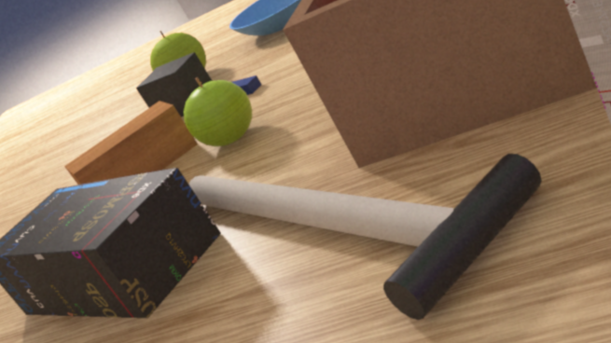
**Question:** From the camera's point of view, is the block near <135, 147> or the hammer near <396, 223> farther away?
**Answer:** The more distant is the block.

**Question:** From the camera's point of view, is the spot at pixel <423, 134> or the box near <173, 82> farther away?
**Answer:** The more distant is the box near <173, 82>.

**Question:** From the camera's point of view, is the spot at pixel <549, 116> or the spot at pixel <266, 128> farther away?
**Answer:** The more distant is the spot at pixel <266, 128>.

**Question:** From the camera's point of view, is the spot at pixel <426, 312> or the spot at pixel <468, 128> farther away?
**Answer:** The more distant is the spot at pixel <468, 128>.

